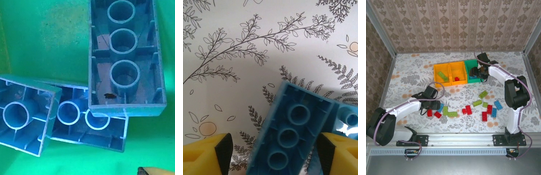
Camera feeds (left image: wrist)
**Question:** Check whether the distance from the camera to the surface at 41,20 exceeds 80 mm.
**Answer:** Yes

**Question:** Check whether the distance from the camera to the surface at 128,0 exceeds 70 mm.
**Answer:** Yes

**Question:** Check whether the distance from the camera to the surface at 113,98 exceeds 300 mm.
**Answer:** No

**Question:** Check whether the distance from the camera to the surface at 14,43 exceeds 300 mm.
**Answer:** No

